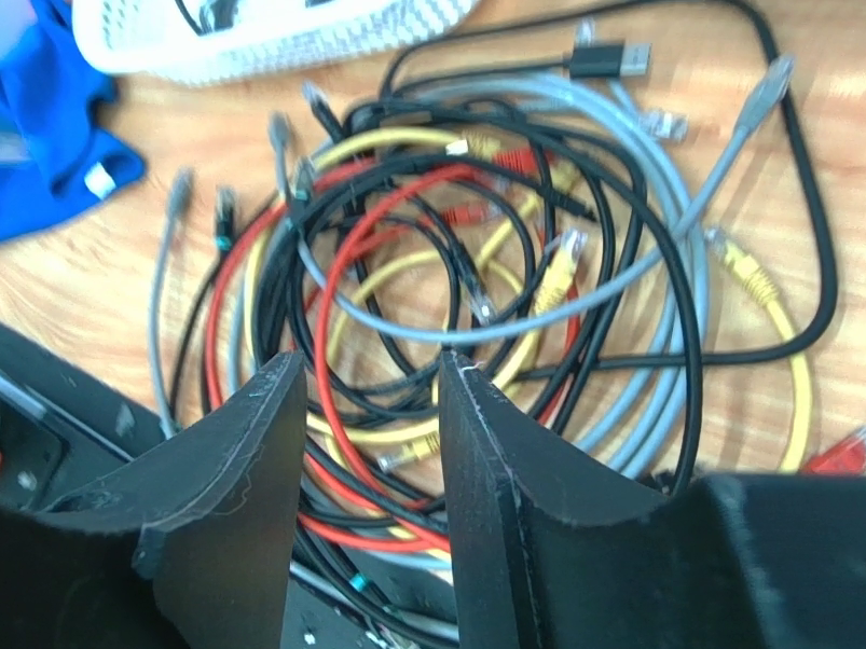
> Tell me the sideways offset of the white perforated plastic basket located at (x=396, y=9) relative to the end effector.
Maybe 1.5 centimeters to the right.
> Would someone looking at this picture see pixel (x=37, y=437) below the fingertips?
Yes.
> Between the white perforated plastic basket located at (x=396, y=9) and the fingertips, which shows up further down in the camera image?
The fingertips are further down in the camera image.
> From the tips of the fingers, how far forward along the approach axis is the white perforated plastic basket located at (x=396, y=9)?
The white perforated plastic basket located at (x=396, y=9) is 30.4 centimeters ahead.
